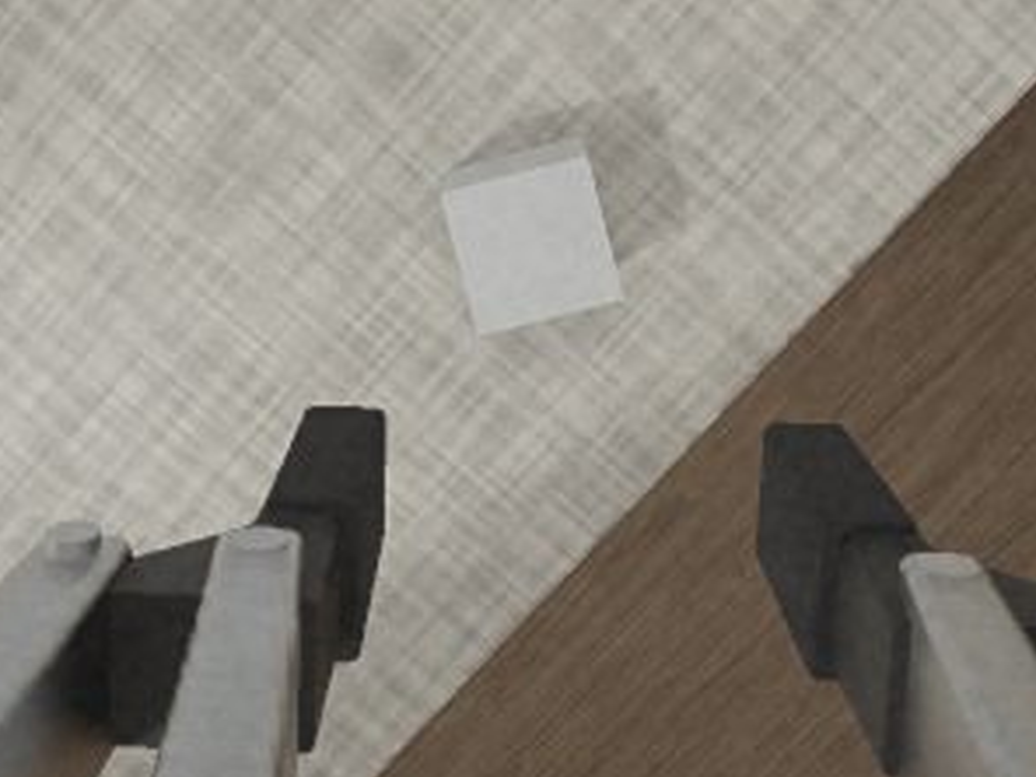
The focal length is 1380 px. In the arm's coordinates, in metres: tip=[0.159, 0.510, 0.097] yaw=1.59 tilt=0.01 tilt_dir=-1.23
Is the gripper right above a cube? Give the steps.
Cube: at (530, 236)
Spot straight below the gripper: (548, 262)
Error right in the picture ≈ -0.003 m
Error up in the picture ≈ 0.005 m
Picture right, in the arm's axes = (cos(yaw), sin(yaw)) = (cos(1.59), sin(1.59)) = (-0.019, 1.000)
Picture up, in the arm's axes = (-sin(yaw), cos(yaw)) = (-1.000, -0.019)
Move = error right * picture right + error up * picture up = -0.003 * (-0.019, 1.000) + 0.005 * (-1.000, -0.019) = (-0.005, -0.003) m
New position = tip + move = (0.159, 0.510) + (-0.005, -0.003) = (0.154, 0.507) m
Distance to move = sqrt((-0.005)^2 + (-0.003)^2) = 0.006 m
Lined up (within 0.02 m)? 0.006 < 0.02, so yes
